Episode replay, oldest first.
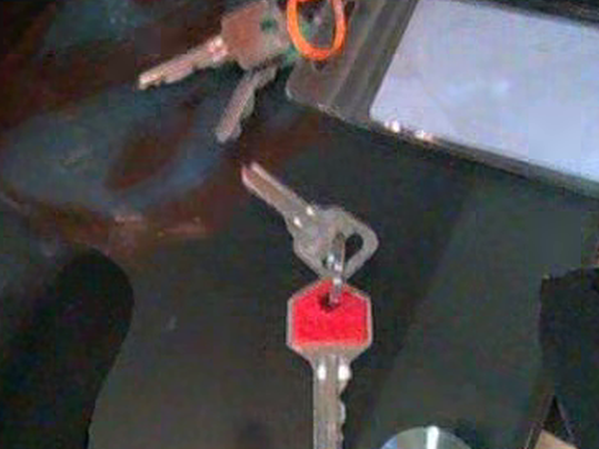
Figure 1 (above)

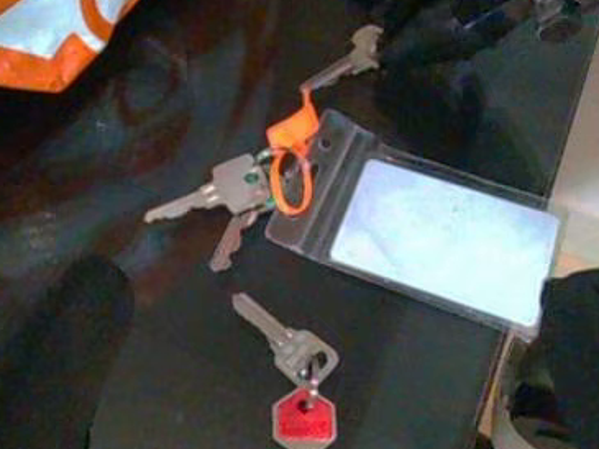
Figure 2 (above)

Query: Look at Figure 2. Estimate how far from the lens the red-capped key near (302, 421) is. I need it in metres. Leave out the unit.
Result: 0.234
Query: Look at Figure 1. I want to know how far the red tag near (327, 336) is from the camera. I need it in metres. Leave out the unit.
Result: 0.172
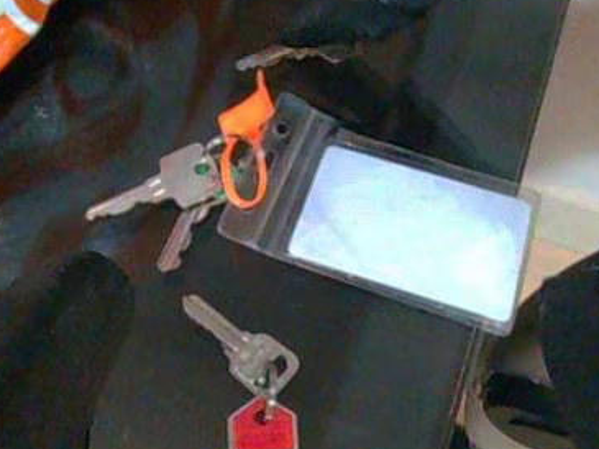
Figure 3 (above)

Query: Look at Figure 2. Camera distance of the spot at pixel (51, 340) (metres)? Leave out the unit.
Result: 0.074
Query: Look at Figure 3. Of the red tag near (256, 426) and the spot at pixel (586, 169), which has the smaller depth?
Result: red tag near (256, 426)
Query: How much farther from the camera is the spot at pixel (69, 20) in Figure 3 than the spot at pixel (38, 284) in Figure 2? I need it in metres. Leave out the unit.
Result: 0.222
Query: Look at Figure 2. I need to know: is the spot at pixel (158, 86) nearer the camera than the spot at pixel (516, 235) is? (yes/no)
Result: no
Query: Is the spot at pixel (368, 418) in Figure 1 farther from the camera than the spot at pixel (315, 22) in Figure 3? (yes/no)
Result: no
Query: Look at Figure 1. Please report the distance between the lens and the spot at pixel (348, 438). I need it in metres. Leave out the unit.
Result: 0.171
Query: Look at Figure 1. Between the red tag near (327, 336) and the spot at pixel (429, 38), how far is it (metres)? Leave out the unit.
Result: 0.101
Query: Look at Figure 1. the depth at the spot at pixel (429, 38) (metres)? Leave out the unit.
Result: 0.211
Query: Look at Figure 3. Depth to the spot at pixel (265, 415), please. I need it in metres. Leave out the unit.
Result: 0.218
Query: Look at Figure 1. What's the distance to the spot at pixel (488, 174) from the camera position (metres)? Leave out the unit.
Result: 0.193
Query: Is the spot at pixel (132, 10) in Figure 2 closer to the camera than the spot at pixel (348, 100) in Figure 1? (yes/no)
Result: no
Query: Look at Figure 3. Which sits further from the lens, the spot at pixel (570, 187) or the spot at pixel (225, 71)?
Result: spot at pixel (570, 187)
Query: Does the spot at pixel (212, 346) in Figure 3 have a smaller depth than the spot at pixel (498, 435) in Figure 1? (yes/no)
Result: no
